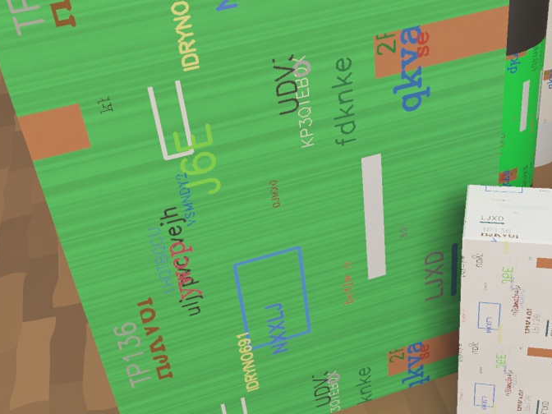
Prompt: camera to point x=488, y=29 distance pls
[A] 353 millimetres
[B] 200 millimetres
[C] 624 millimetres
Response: [A] 353 millimetres

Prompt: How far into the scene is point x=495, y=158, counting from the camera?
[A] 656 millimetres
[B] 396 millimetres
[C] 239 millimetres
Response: [B] 396 millimetres

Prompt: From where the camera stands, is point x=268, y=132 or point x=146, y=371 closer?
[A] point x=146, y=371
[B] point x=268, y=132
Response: [B] point x=268, y=132

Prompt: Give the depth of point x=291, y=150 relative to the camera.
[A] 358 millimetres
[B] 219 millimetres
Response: [A] 358 millimetres

